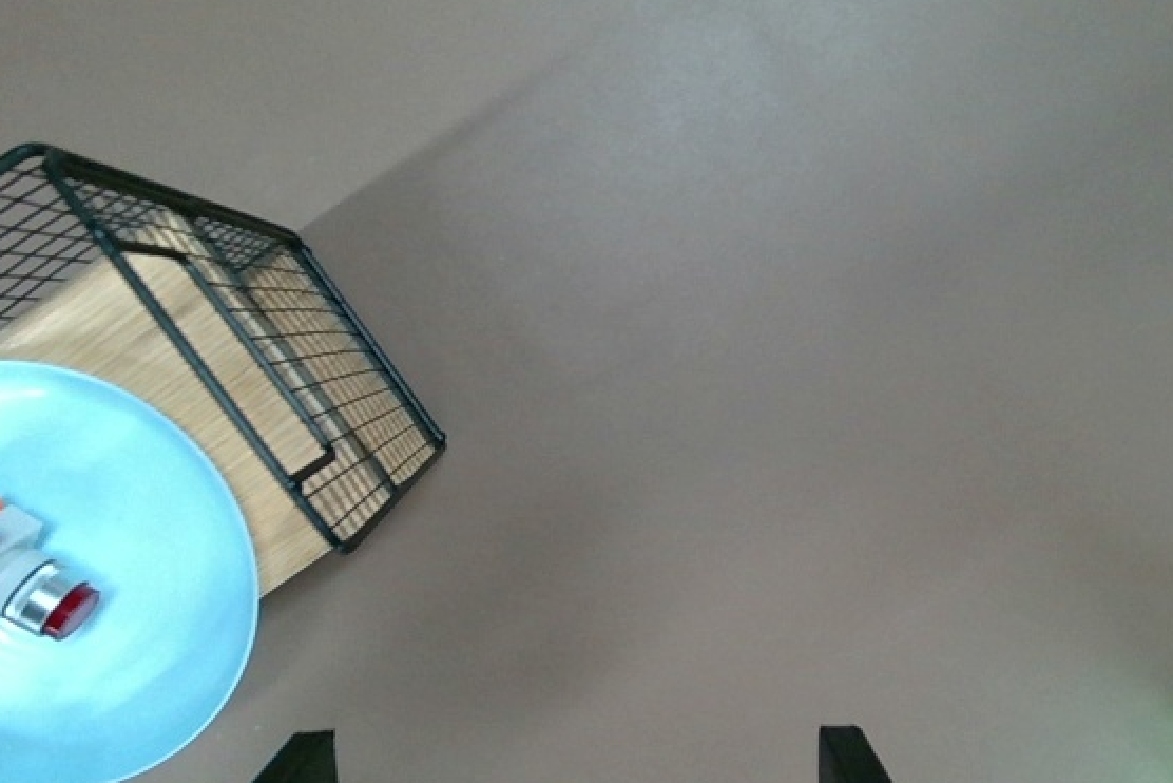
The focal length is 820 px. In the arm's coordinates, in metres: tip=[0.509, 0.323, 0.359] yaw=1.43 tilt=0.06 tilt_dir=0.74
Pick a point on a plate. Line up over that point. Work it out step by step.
Plate: at (74, 714)
Spot straight below the gripper: (581, 449)
Error right in the image ≈ -0.221 m
Error up in the image ≈ -0.086 m
Image right, in the arm's axes = (cos(yaw), sin(yaw)) = (cos(1.43), sin(1.43)) = (0.140, 0.990)
Image up, in the arm's axes = (-sin(yaw), cos(yaw)) = (-0.990, 0.140)
Move = error right × image right + error up × image up = -0.221 × (0.140, 0.990) + (-0.086) × (-0.990, 0.140) = (0.054, -0.231) m
Goal = tip + move = (0.509, 0.323) + (0.054, -0.231) = (0.563, 0.092) m
Length of the move = √(0.054² + (-0.231)²) = 0.237 m
Lined up before the move (within 0.02 m)? 0.237 ≥ 0.02, so no
